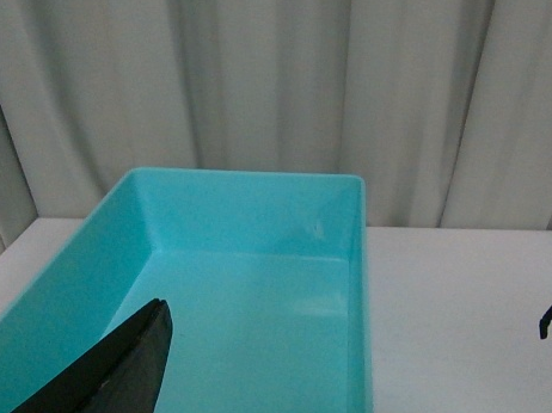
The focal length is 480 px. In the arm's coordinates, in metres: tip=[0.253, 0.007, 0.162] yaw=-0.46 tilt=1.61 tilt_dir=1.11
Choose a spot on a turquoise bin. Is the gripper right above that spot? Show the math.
Turquoise bin: pixel (240, 303)
Going straight down, the gripper lands: below the picture
Gap right in the picture ≈ -0.071 m
Gap up in the picture ≈ 0.287 m
Picture right, in the arm's axes = (cos(yaw), sin(yaw)) = (cos(-0.46), sin(-0.46)) = (0.896, -0.444)
Picture up, in the arm's axes = (-sin(yaw), cos(yaw)) = (0.444, 0.896)
Move = gap right × picture right + gap up × picture up = -0.071 × (0.896, -0.444) + 0.287 × (0.444, 0.896) = (0.064, 0.289) m
Target = tip + move = (0.253, 0.007) + (0.064, 0.289) = (0.317, 0.296) m
Length of the move = √(0.064² + 0.289²) = 0.296 m
Lined up (within 0.02 m)? 0.296 ≥ 0.02, so no
